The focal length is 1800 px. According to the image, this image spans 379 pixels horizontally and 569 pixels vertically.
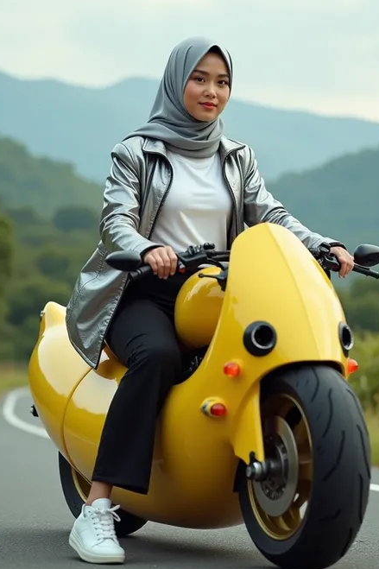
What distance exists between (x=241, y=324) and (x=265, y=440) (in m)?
0.40

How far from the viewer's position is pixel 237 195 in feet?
24.0

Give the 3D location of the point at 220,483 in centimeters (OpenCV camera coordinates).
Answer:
(11, 70, 632)

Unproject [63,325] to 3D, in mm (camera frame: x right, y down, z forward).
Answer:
(-608, 196, 8687)

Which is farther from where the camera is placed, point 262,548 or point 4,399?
point 4,399

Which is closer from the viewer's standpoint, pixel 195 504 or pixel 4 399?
pixel 195 504

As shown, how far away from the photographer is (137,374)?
6.50 m

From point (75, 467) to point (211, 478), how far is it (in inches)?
58.3

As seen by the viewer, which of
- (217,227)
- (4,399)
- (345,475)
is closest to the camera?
(345,475)

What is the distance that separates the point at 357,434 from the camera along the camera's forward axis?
5.67 metres

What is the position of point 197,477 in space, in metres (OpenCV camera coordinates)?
(0.03, 0.67, 6.31)

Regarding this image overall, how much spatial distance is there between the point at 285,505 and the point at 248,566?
479mm

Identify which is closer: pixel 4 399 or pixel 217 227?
pixel 217 227

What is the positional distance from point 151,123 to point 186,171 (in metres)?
0.25

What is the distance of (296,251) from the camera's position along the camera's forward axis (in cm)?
631

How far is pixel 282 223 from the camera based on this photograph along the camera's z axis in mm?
7352

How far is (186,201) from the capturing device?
711cm

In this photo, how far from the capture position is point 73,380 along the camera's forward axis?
25.1 ft

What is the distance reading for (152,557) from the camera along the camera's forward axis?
6.73 metres

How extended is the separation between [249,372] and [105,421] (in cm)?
91

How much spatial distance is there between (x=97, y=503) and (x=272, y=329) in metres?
1.09

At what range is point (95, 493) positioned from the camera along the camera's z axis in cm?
659

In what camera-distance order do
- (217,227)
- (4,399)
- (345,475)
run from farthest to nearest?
1. (4,399)
2. (217,227)
3. (345,475)
